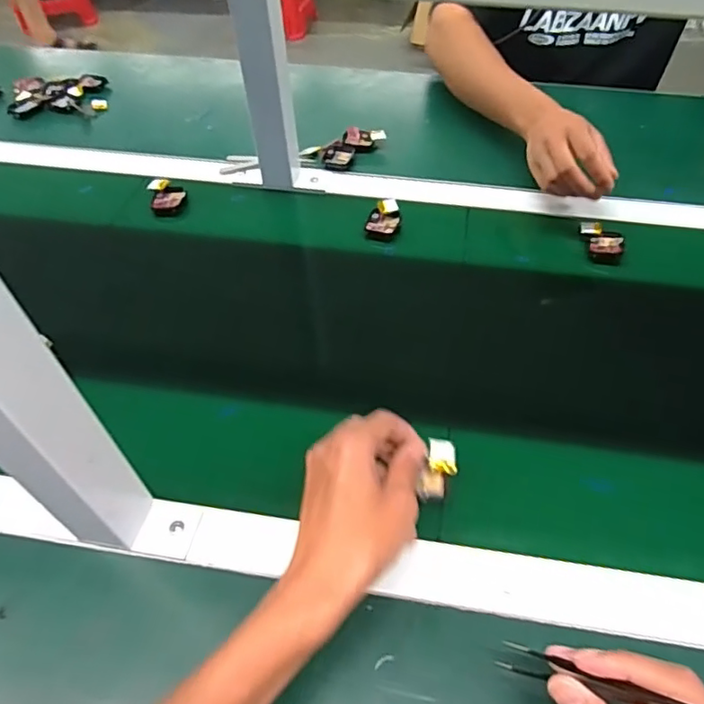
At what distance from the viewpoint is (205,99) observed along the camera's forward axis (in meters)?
0.790

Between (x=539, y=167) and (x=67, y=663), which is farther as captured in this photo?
(x=539, y=167)

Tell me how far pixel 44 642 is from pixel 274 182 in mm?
500

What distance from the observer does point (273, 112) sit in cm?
61.4

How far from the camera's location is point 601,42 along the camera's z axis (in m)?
0.851

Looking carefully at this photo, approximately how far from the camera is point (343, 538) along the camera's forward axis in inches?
13.21

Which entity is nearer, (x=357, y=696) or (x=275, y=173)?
(x=357, y=696)

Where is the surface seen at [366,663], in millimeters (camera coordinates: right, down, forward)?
(10, 195, 372)

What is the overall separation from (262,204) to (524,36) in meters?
0.517

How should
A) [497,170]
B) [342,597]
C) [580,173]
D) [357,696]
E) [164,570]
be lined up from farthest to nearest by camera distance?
[497,170] > [580,173] > [164,570] > [357,696] > [342,597]

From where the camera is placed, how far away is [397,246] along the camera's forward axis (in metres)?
0.614

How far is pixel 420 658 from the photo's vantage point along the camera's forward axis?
0.375 metres

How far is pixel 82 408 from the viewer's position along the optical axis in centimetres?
34.4

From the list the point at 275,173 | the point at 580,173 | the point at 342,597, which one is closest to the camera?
the point at 342,597

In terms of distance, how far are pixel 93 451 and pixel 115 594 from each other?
4.43 inches

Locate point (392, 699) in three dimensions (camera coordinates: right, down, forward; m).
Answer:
(0.026, 0.211, 0.362)

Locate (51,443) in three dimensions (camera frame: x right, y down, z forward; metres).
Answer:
(-0.165, 0.049, 0.331)

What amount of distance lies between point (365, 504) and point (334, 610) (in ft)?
0.192

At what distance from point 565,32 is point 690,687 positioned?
2.962ft

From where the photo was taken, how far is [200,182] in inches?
27.21

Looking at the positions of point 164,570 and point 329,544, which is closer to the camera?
point 329,544

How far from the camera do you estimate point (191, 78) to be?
2.941 ft

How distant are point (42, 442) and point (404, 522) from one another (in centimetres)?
21.0
